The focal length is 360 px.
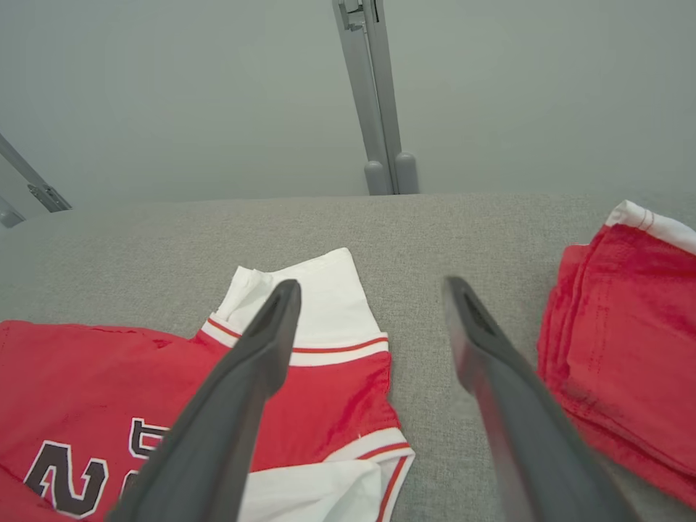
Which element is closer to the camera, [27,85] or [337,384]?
[337,384]

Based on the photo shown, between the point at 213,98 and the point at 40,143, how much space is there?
54.3 centimetres

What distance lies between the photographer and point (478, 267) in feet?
0.982

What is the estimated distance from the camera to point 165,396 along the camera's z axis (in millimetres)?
277

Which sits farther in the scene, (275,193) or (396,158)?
(275,193)

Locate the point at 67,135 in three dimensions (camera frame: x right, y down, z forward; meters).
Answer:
(-0.653, -0.293, 0.829)

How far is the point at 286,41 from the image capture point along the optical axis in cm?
56.3

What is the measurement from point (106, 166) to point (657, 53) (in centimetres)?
109.6

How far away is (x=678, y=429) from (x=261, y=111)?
2.282ft

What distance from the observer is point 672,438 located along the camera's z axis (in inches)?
6.44

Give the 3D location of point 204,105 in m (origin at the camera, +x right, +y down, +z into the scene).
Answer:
(-0.272, -0.297, 0.685)

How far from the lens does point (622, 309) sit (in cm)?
20.6

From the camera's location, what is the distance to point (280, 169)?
75.7 cm

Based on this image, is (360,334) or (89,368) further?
(89,368)

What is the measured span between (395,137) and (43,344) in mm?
579

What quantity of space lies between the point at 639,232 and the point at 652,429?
4.42 inches

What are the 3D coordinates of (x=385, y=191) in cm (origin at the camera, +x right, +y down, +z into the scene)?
(7.6, -13.8, 71.7)

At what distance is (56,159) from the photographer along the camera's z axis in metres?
0.902

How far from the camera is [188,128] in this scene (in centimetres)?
73.4

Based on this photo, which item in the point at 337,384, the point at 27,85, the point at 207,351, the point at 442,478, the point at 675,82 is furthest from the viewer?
the point at 27,85

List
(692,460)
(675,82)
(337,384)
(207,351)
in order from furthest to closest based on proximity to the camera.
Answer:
(675,82), (207,351), (337,384), (692,460)

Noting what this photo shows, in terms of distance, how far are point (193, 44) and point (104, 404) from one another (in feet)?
1.885

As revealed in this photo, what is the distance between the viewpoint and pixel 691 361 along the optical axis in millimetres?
184
